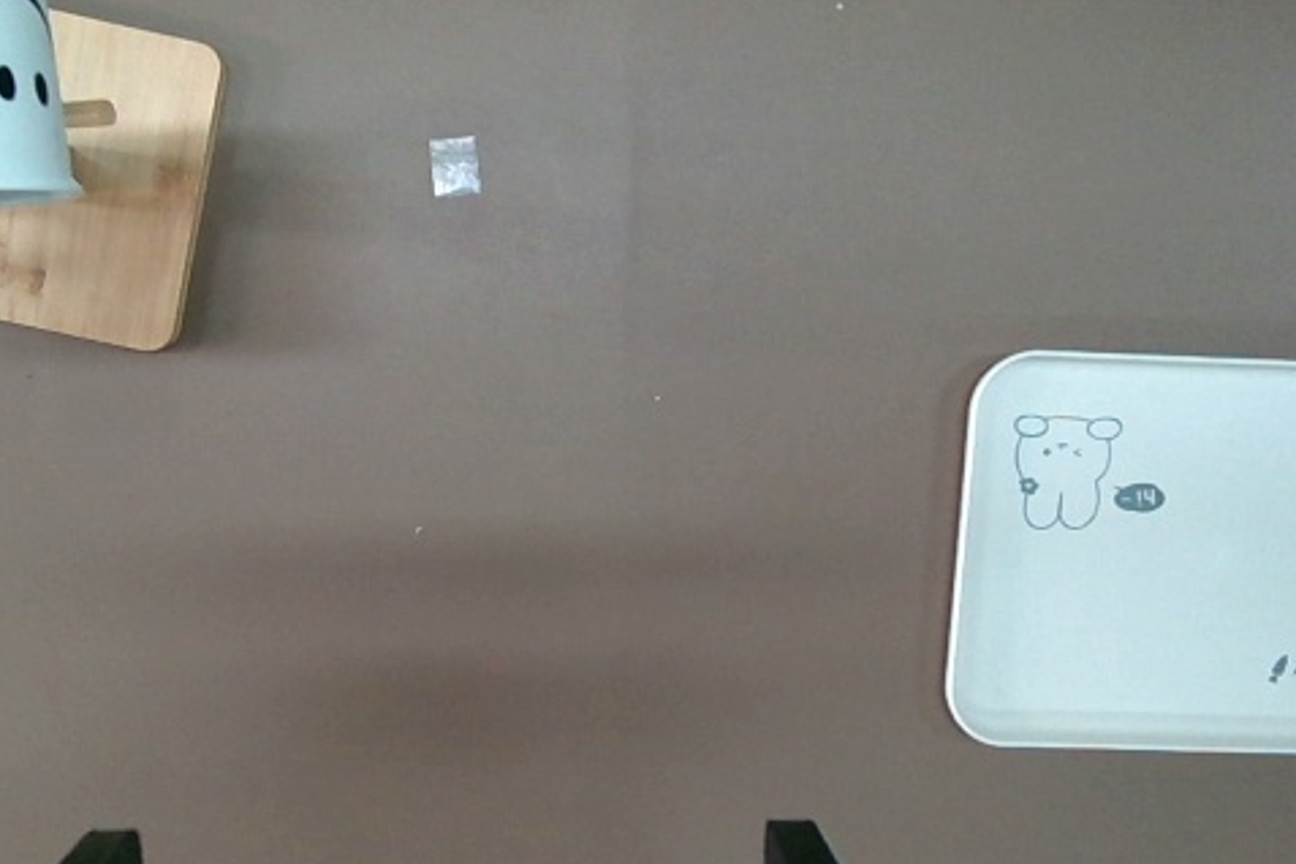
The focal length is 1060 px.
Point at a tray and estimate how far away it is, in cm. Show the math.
Location: (1175, 563)
Edges: (1166, 747), (1175, 358)
Size in pixels = √((1175 - 1166)² + (747 - 358)²) = 389 px
Real size ≈ 21.8 cm
Distance from the camera = focal length × real size / size in pixels = 1060 × 21.8 / 389 = 59.4 cm
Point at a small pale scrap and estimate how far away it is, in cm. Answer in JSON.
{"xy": [455, 153], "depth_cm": 55.0}
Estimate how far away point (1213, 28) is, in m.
0.548
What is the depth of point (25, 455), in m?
0.565
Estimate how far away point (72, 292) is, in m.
0.546
